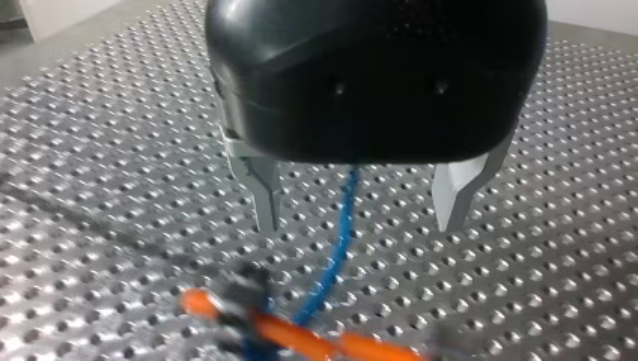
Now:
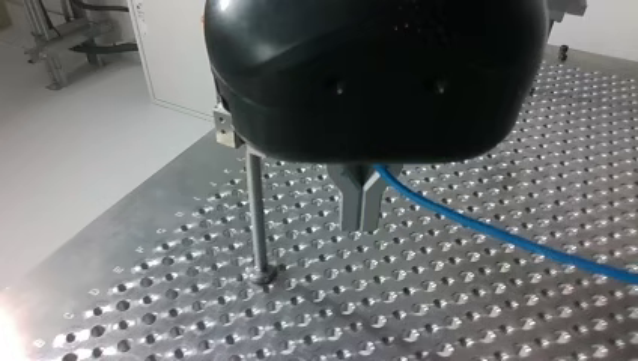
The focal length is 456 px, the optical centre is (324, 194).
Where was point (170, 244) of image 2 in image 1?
out of view
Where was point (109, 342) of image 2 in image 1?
out of view
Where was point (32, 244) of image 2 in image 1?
out of view
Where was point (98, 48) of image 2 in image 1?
out of view
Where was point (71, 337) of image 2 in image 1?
out of view
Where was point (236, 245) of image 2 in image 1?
out of view
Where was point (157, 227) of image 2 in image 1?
out of view
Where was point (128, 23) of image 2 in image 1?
out of view
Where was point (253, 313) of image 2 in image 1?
out of view
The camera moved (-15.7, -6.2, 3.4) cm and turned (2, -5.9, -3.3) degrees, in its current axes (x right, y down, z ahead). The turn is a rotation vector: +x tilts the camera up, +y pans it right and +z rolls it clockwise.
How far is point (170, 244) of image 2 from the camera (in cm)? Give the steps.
Match in image 1: out of view, so can't triangulate
Depth by eye ≈ 31.6 cm
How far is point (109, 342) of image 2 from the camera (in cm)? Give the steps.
Match in image 1: out of view, so can't triangulate
Depth by eye ≈ 25.8 cm
